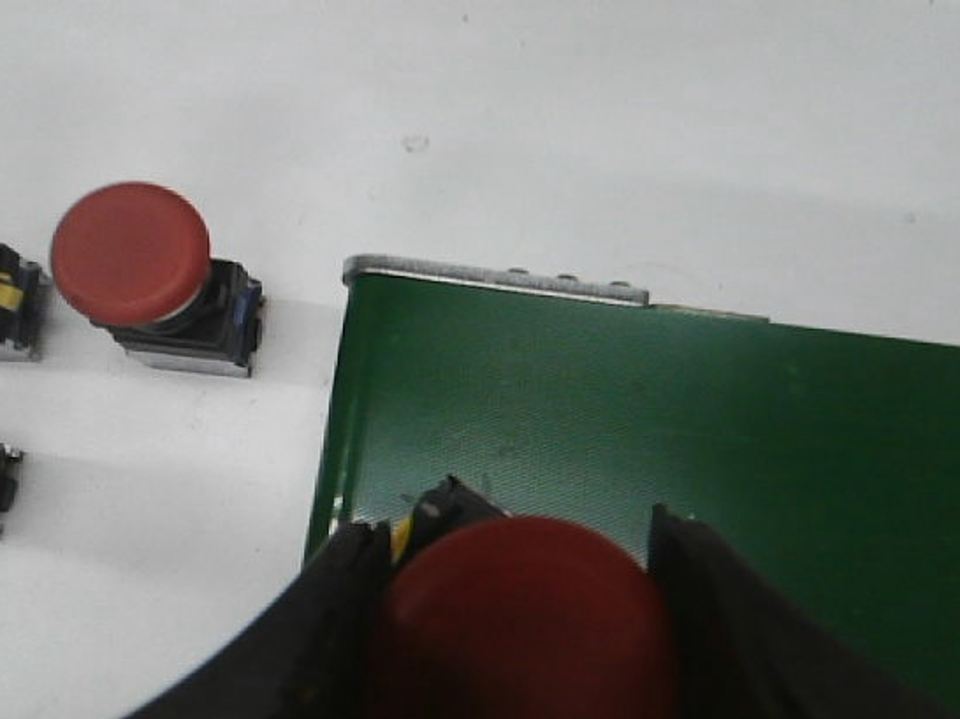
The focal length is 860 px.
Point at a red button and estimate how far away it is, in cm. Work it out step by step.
Position in the image: (130, 254)
Endpoints: (51, 254), (208, 254)
Apparent size = 208 - 51 = 157 px
Actual size ~ 3.8 cm
Distance from the camera = focal length * actual size / apparent size = 860 * 3.8 / 157 = 20.8 cm
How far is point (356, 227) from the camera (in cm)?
30.1
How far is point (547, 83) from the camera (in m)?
0.320
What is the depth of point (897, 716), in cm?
7.4
